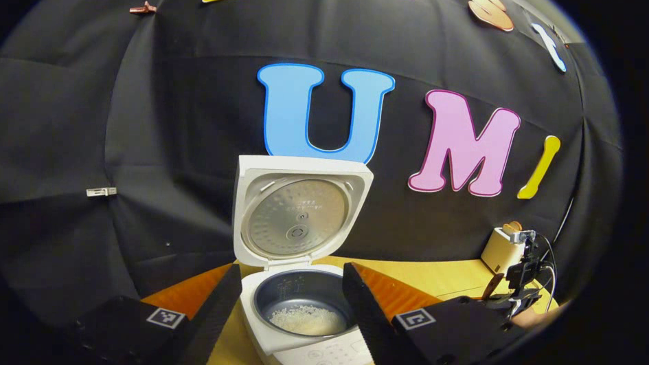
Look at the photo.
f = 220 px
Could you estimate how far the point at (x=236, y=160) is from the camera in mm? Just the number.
558

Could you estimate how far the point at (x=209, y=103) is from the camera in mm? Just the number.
502

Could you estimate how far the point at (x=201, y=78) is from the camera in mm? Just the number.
476

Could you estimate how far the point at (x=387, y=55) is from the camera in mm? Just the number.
446

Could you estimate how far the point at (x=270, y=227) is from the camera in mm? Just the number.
355

